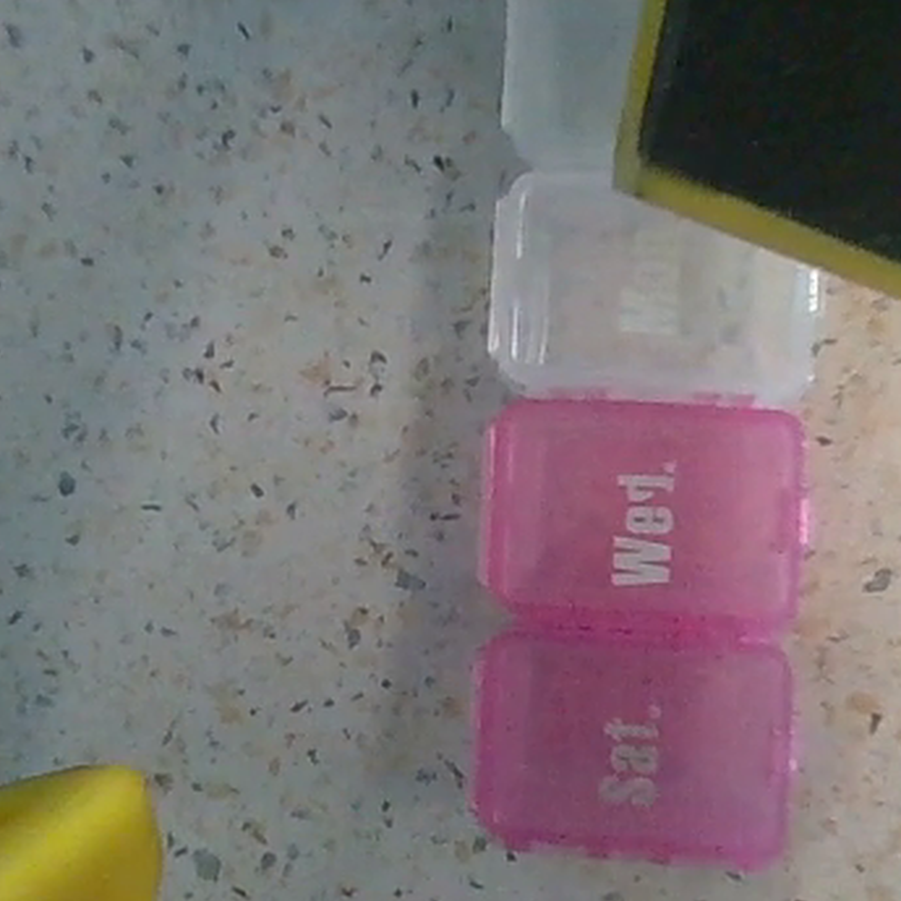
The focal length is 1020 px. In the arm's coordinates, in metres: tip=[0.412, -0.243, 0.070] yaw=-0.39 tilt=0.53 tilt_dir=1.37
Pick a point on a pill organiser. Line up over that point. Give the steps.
Pill organiser: pixel (641, 586)
Where the gripper would land: (634, 747)
Gap right in the picture ≈ 0.001 m
Gap up in the picture ≈ 0.020 m
Picture right, in the arm's axes = (cos(yaw), sin(yaw)) = (cos(-0.39), sin(-0.39)) = (0.925, -0.380)
Picture up, in the arm's axes = (-sin(yaw), cos(yaw)) = (0.380, 0.925)
Move = gap right · picture right + gap up · picture up = 0.001 · (0.925, -0.380) + 0.020 · (0.380, 0.925) = (0.009, 0.018) m
New position = tip + move = (0.412, -0.243) + (0.009, 0.018) = (0.421, -0.225) m
Length of the move = √(0.009² + 0.018²) = 0.02012 m
Lined up before the move (within 0.02 m)? 0.02012 ≥ 0.02, so no
